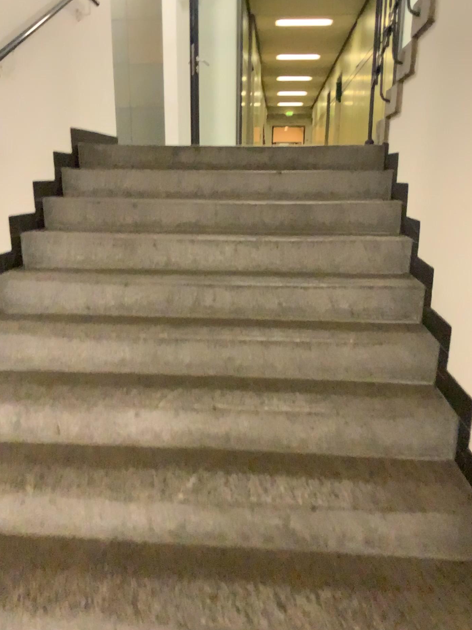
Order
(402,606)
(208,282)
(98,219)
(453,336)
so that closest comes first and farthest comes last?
(402,606)
(453,336)
(208,282)
(98,219)

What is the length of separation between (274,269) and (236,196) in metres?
0.63

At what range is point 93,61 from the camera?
3.70m

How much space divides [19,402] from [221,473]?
782 mm

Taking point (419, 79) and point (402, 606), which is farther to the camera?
point (419, 79)

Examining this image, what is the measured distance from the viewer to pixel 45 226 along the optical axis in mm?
2912

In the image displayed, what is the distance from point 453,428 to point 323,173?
5.99 ft

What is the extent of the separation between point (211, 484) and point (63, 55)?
8.77 feet

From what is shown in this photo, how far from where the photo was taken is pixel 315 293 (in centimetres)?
243

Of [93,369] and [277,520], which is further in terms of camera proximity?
[93,369]

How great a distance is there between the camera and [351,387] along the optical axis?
2.08 metres

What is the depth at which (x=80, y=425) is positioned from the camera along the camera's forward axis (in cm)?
191

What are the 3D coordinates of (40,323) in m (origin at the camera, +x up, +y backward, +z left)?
(-0.04, -2.42, 0.88)

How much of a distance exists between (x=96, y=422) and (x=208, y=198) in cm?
152

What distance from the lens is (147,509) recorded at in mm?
1667

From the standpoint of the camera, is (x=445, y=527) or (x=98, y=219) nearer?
(x=445, y=527)

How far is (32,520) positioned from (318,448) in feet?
3.16

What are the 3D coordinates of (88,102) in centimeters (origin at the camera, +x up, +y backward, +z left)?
(145, -365, 100)

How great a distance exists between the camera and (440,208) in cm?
212

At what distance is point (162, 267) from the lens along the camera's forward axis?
2.66 metres

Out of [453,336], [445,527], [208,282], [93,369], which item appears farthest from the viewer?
[208,282]

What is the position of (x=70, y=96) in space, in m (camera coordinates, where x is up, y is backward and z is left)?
(1.34, -3.29, 1.02)

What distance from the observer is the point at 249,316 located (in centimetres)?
236
